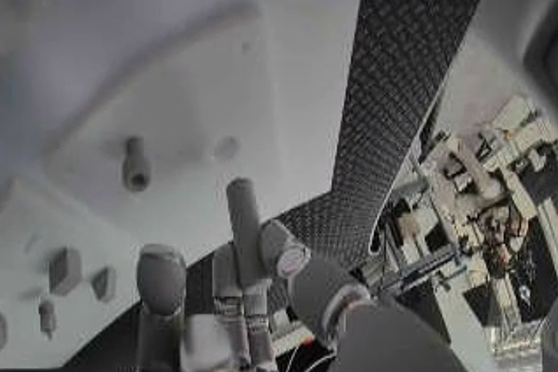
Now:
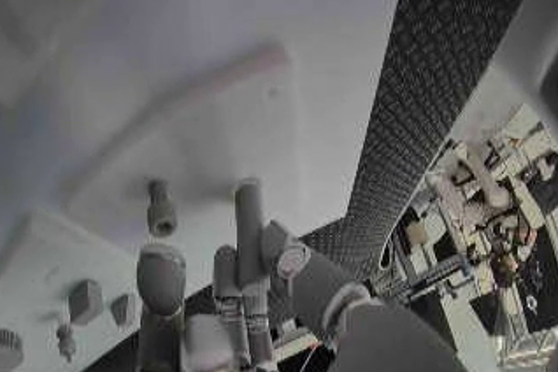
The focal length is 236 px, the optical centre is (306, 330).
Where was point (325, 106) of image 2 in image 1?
[300, 64]
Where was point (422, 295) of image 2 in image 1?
[414, 286]
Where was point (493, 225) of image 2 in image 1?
[485, 217]
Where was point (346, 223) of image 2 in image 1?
[332, 199]
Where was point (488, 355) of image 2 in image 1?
[483, 346]
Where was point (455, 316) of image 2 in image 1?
[448, 308]
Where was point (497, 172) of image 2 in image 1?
[488, 164]
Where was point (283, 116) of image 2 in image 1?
[258, 73]
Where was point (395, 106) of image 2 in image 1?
[374, 70]
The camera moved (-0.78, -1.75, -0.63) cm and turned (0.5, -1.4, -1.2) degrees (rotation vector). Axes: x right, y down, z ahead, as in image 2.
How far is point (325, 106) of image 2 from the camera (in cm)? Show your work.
Match in image 1: (300, 64)
Lens distortion: too large to triangulate
Depth by eye ~ 9.8 cm
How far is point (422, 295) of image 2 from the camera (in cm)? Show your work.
Match in image 1: (414, 286)
Lens distortion: too large to triangulate
Depth by eye ~ 113.4 cm
